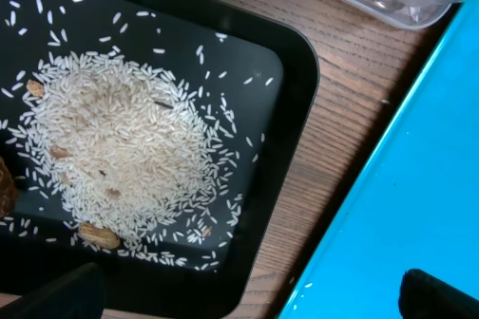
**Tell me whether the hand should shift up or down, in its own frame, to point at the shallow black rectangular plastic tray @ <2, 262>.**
Down

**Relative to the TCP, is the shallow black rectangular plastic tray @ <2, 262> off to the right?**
No

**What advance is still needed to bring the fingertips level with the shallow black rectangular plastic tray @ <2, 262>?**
About 8 cm

